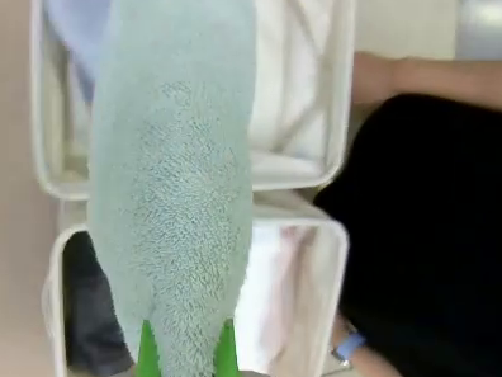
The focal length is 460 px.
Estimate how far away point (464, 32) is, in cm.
152.3
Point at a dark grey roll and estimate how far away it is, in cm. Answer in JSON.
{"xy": [91, 311], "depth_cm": 46.1}
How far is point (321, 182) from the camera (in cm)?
43.0
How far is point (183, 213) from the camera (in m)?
0.146
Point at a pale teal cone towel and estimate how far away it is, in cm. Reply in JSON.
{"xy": [173, 178], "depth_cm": 15.1}
